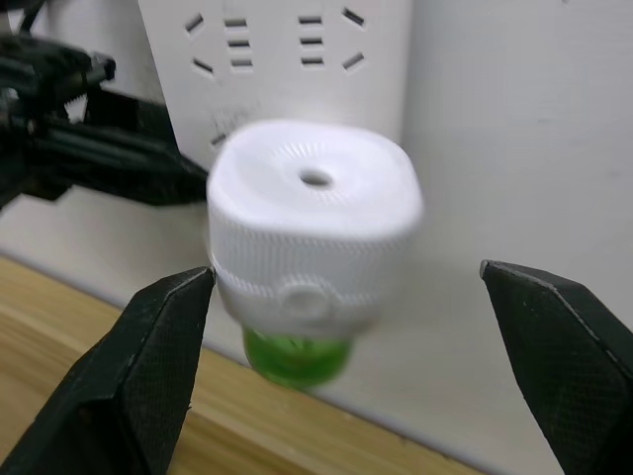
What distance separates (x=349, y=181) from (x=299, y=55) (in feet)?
0.15

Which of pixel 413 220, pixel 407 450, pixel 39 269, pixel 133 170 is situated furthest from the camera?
pixel 39 269

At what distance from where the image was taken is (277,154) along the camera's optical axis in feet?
0.36

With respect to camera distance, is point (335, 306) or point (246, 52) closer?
point (335, 306)

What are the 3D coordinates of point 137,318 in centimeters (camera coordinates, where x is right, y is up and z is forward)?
(-3.3, -1.5, 7.0)

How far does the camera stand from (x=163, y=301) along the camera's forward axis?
0.246ft

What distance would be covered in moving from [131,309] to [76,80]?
12.7 cm

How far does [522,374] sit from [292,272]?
57mm

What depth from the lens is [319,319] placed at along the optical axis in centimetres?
9.7

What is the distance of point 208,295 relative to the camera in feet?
0.29

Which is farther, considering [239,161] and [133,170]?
[133,170]

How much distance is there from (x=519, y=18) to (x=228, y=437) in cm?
32.8

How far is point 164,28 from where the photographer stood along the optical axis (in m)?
0.12

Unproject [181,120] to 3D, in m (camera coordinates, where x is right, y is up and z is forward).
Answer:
(-0.050, 0.042, 0.142)

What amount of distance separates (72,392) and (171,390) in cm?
2.1

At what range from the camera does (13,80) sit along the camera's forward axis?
13.2 cm

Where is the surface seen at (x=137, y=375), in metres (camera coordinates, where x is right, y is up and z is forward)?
(-0.029, -0.023, 0.062)

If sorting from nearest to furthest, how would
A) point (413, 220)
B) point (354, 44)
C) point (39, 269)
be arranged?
point (413, 220) < point (354, 44) < point (39, 269)

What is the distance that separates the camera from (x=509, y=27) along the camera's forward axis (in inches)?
5.54

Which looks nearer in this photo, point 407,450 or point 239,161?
point 239,161

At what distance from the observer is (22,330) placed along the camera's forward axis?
383 mm

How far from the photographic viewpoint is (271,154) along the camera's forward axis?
0.362ft

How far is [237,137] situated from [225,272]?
0.04 meters
